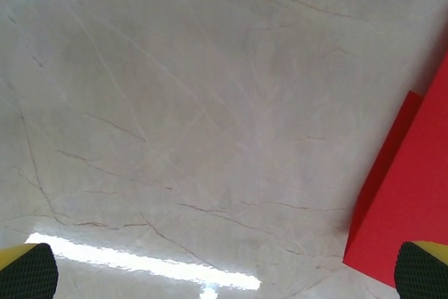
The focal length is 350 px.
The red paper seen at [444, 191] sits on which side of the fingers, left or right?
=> right
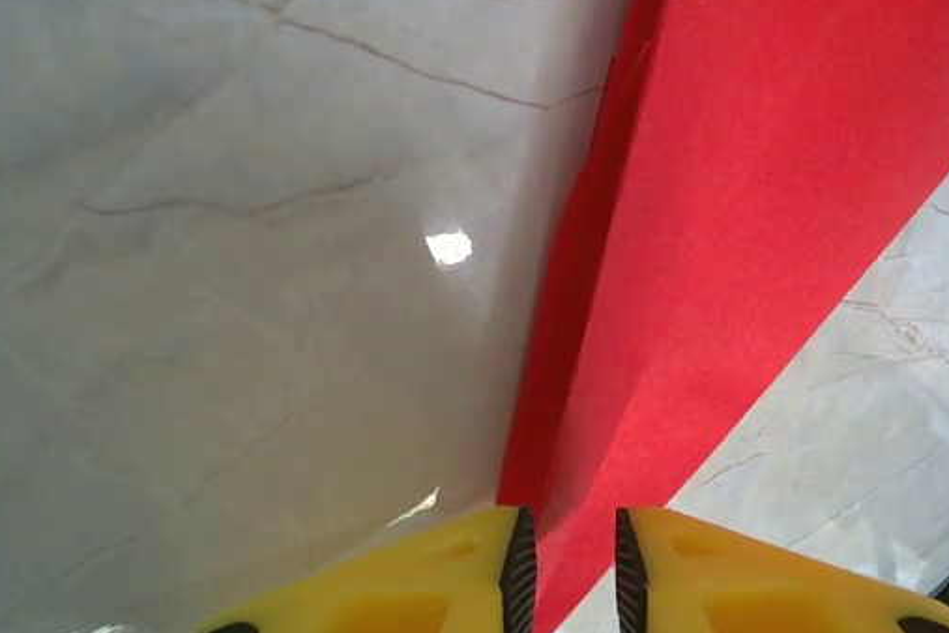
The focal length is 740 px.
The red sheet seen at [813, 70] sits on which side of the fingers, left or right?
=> right
